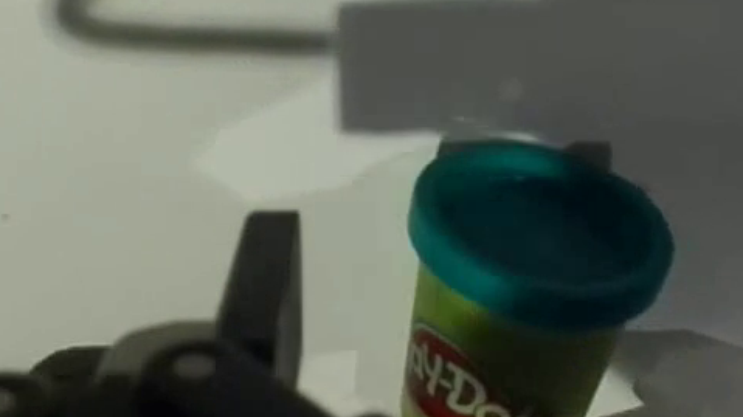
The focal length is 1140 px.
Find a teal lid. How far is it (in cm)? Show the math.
Location: (535, 236)
Edges: (416, 181), (657, 291)
Apparent span = sqrt((657 - 416)^2 + (291 - 181)^2) = 265 px
Real span ≈ 5.0 cm
Depth = focal length * real span / apparent span = 1140 * 5.0 / 265 = 21.5 cm
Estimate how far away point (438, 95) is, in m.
0.239
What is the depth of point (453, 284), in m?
0.206
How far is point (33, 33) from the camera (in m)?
0.235
